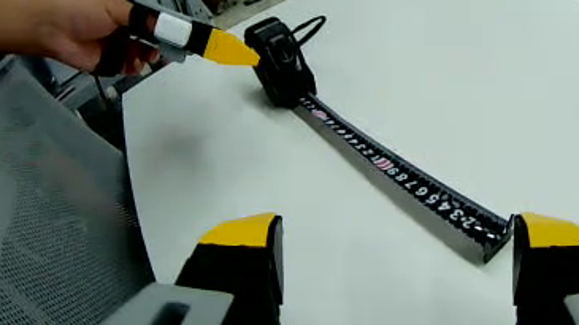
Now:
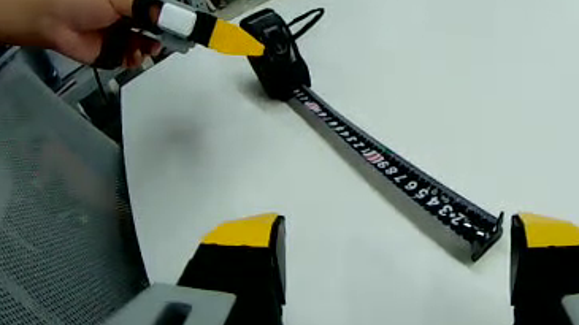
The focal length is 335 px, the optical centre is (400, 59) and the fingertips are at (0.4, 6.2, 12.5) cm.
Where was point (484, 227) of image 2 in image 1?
[494, 230]
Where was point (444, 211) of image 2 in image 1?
[456, 215]
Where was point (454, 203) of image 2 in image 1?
[465, 207]
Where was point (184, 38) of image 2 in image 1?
[180, 48]
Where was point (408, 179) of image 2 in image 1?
[418, 185]
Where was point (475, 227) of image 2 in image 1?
[485, 230]
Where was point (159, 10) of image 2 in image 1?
[155, 19]
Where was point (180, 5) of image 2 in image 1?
[175, 15]
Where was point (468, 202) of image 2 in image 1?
[479, 206]
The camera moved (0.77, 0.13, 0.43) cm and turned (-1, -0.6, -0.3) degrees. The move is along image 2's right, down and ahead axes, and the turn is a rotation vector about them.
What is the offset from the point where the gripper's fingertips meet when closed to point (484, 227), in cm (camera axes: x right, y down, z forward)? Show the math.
Same point in image 1: (494, 230)
Lens distortion: too large to triangulate
Depth ≈ 15.6 cm
Right of the camera ≈ 4.4 cm
Down from the camera ≈ 8.8 cm
Offset = (right, down, depth) - fingertips = (4.4, 8.8, 15.6) - (0.4, 6.2, 12.5) = (4.0, 2.6, 3.1) cm
Would the fingertips close on that exact spot? no
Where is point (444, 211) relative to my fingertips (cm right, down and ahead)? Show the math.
Same point in image 1: (456, 215)
Lens distortion: too large to triangulate
Depth ≈ 17.3 cm
Right of the camera ≈ 2.5 cm
Down from the camera ≈ 8.5 cm
Offset = (right, down, depth) - fingertips = (2.5, 8.5, 17.3) - (0.4, 6.2, 12.5) = (2.1, 2.3, 4.8) cm
Would the fingertips close on that exact spot? no
